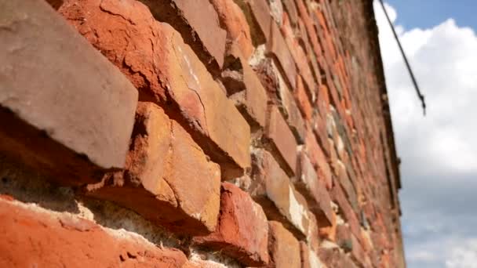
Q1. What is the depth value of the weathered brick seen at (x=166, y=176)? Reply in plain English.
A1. 0.600 metres from the camera.

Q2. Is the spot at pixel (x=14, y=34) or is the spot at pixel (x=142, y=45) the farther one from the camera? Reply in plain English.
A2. That would be the spot at pixel (x=142, y=45).

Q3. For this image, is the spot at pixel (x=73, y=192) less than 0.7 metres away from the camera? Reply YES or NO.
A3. YES

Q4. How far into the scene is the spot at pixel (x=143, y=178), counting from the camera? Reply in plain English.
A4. Its depth is about 0.566 metres.

